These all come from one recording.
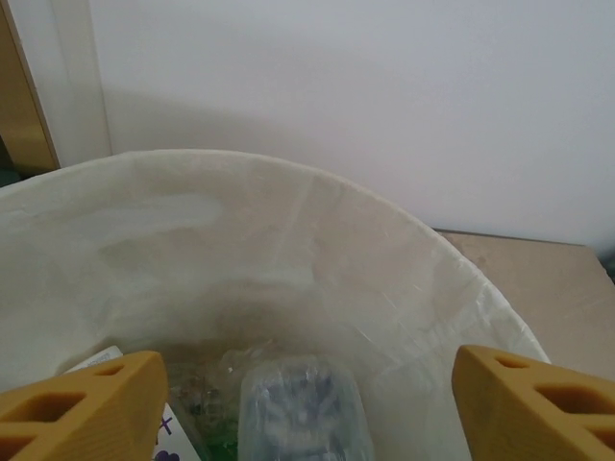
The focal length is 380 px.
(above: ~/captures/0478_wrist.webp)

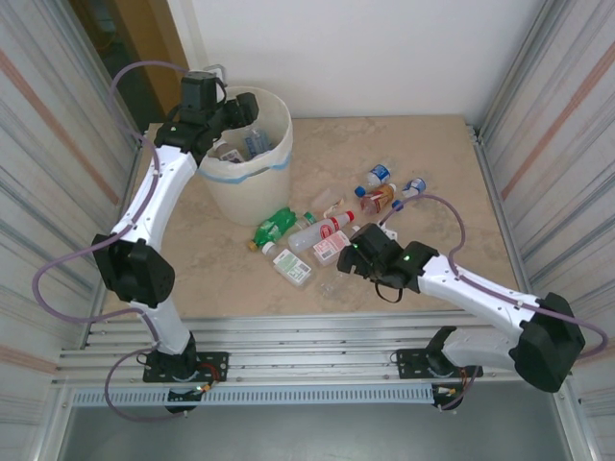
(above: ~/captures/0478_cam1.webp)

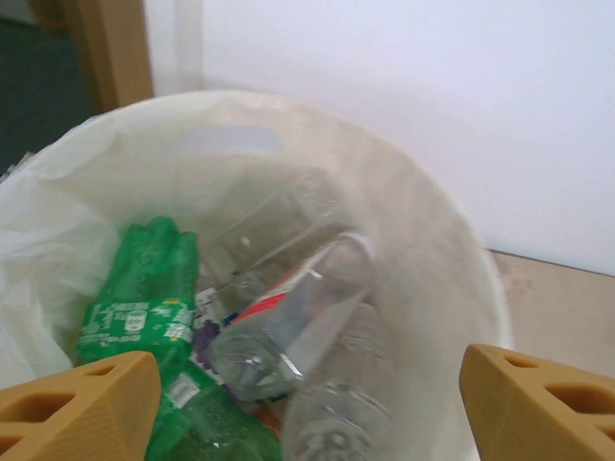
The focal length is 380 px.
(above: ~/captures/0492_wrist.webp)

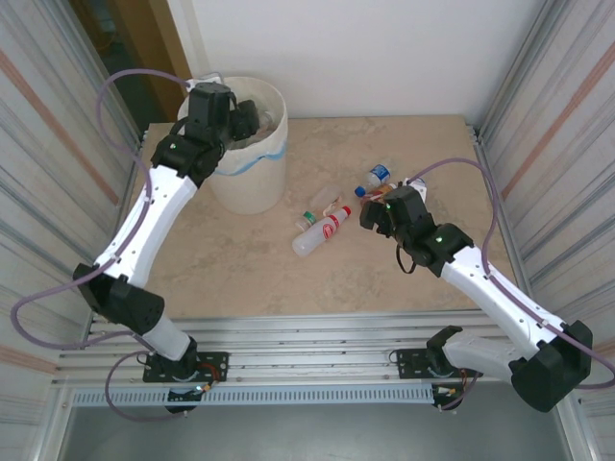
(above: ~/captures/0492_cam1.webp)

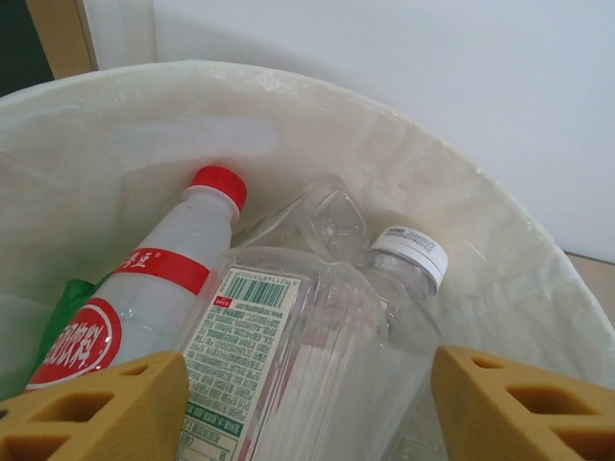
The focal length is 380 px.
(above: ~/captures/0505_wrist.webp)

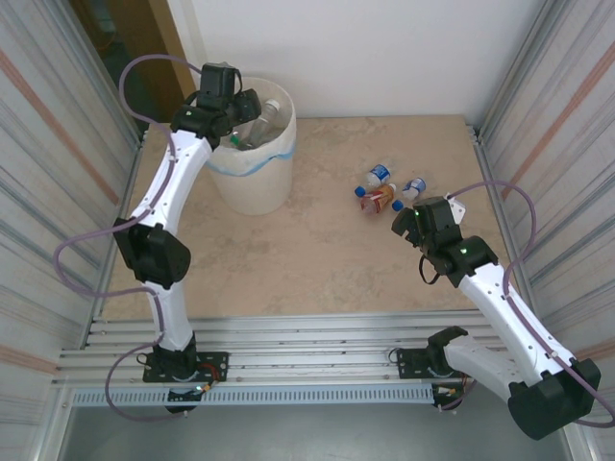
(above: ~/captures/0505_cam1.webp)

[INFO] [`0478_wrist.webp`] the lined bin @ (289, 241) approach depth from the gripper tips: 12.5 centimetres
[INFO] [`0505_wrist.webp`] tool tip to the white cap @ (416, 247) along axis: 8.7 centimetres
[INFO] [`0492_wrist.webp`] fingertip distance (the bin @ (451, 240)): 17.2 centimetres
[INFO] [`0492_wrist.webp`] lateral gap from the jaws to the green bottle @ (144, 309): Left: 10.5 centimetres
